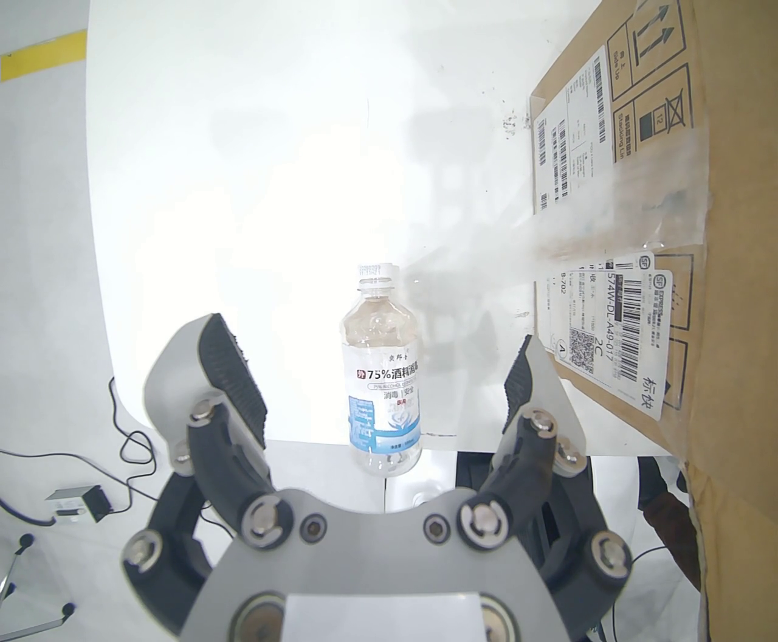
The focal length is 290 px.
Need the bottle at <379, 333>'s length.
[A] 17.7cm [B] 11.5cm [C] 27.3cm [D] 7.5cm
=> A
